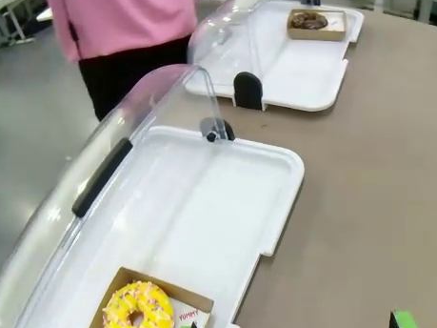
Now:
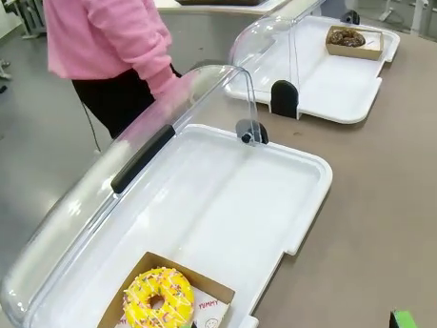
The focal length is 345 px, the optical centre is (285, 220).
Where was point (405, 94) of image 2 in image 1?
[373, 75]
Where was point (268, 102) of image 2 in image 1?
[231, 96]
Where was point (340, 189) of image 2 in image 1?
[313, 181]
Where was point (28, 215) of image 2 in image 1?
[8, 228]
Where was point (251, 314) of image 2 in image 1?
[233, 321]
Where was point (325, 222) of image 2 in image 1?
[300, 217]
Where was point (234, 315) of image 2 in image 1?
[216, 323]
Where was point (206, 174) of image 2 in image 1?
[173, 177]
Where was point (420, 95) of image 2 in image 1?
[389, 74]
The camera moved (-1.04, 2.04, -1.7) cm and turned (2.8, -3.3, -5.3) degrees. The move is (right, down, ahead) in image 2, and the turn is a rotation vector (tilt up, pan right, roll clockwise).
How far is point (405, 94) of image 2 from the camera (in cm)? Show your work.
In image 1: (373, 75)
Lens distortion: too large to triangulate
Estimated depth ≈ 69.6 cm
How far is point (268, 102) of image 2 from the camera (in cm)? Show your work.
In image 1: (231, 96)
Lens distortion: too large to triangulate
Estimated depth ≈ 64.5 cm
